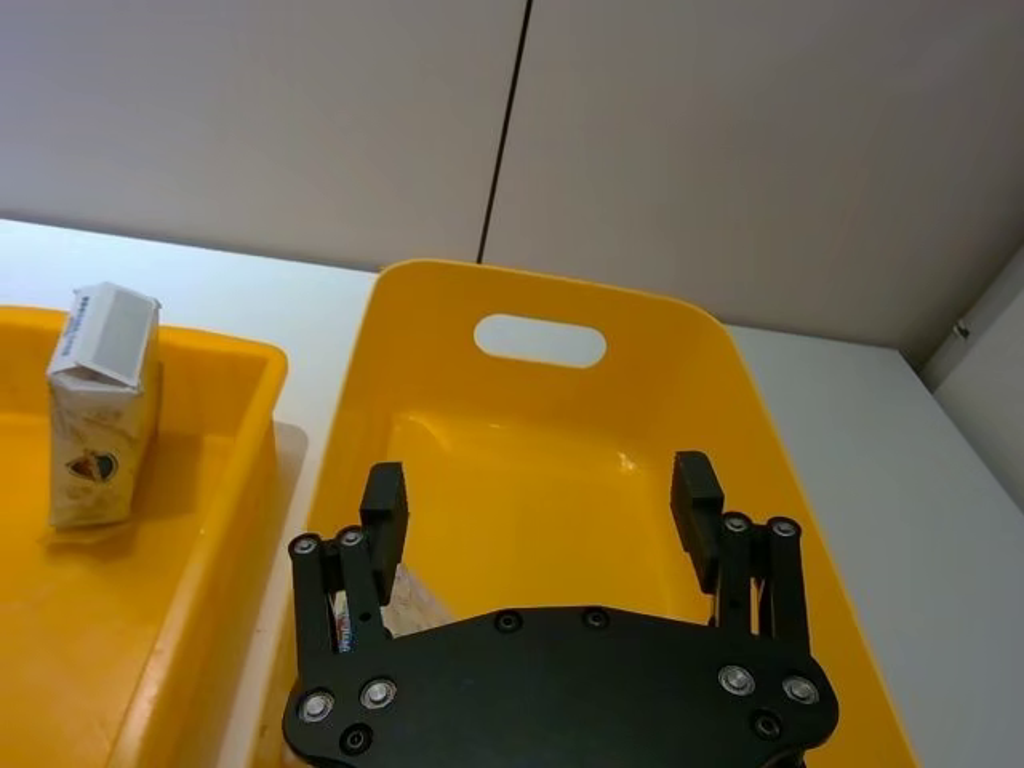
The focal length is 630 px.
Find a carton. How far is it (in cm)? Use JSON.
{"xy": [104, 368], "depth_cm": 25.7}
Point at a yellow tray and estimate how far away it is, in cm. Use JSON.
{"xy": [133, 612], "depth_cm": 29.2}
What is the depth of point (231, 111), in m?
0.435
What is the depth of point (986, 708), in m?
0.362
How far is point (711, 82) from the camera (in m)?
0.433
